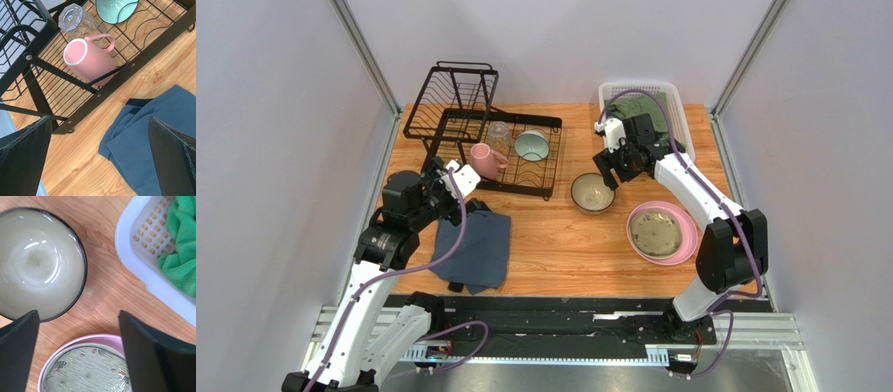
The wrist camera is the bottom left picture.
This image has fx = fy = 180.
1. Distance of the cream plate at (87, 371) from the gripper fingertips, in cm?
19.6
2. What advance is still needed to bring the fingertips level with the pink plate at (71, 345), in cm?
2.9
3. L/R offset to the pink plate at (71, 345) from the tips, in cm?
left 1.2
